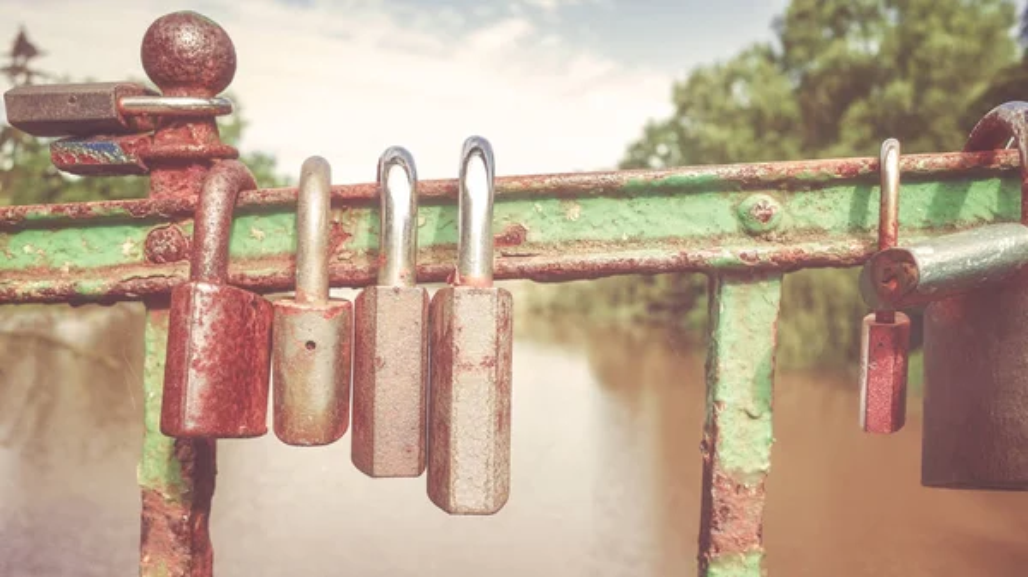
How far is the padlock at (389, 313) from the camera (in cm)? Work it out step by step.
Endpoints: (395, 146), (387, 477)
Real span ≈ 10.0 cm
Span in the image = √((395 - 387)² + (477 - 146)²) = 331 px
Focal length ≈ 910 px
Distance = focal length × real span / span in the image = 910 × 10.0 / 331 = 27.5 cm
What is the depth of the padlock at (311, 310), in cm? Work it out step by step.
Endpoints: (314, 155), (313, 446)
Real span ≈ 8.9 cm
Span in the image = √((314 - 313)² + (446 - 155)²) = 291 px
Distance = focal length × real span / span in the image = 910 × 8.9 / 291 = 27.8 cm
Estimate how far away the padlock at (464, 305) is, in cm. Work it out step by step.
Endpoints: (471, 136), (469, 514)
Real span ≈ 11.1 cm
Span in the image = √((471 - 469)² + (514 - 136)²) = 378 px
Distance = focal length × real span / span in the image = 910 × 11.1 / 378 = 26.7 cm
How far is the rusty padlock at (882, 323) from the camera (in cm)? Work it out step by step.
Endpoints: (893, 138), (882, 434)
Real span ≈ 9.1 cm
Span in the image = √((893 - 882)² + (434 - 138)²) = 296 px
Distance = focal length × real span / span in the image = 910 × 9.1 / 296 = 28.0 cm
